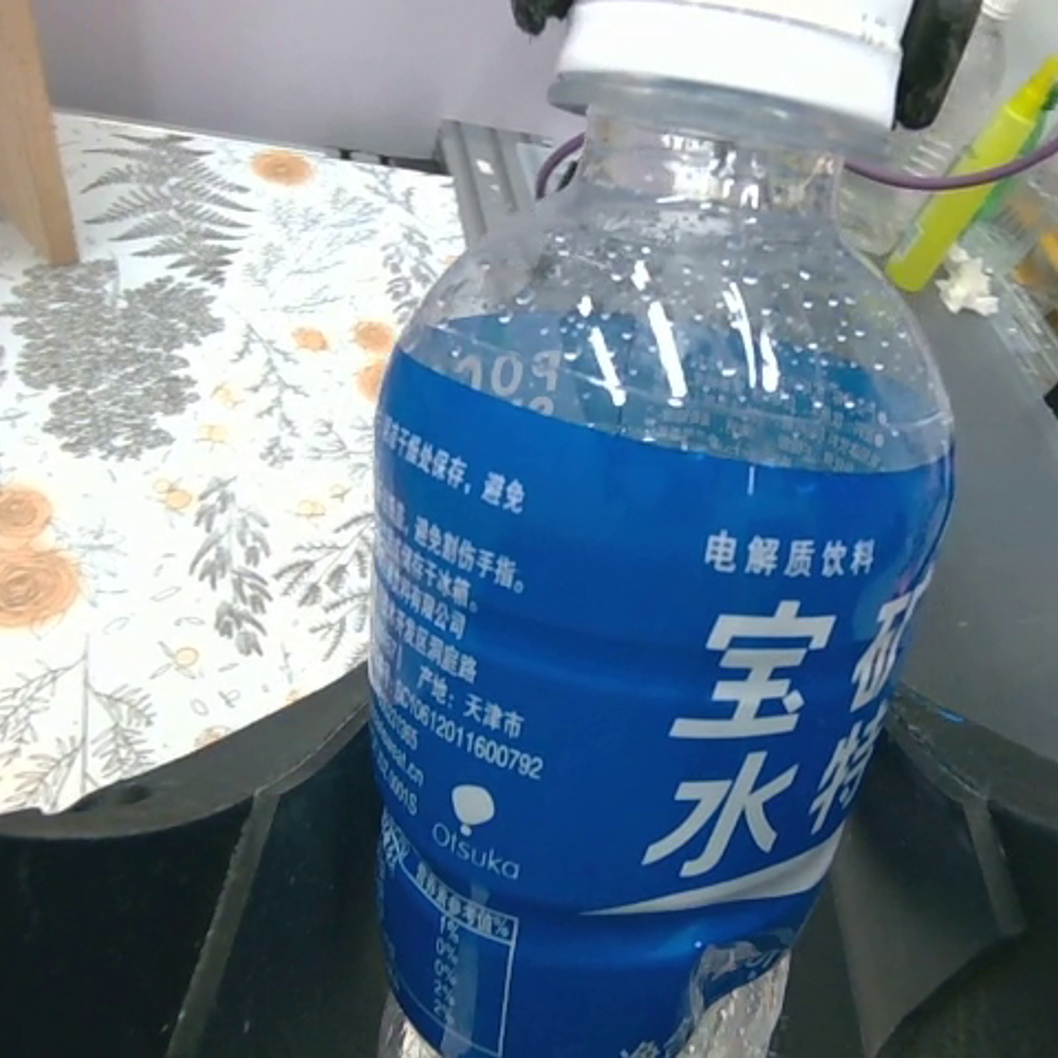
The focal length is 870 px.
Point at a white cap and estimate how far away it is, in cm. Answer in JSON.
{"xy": [816, 54], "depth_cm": 7.2}
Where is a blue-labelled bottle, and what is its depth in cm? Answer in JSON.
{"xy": [664, 419], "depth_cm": 6.6}
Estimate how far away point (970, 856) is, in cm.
7.3
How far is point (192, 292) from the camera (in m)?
0.511
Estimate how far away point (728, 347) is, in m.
0.070
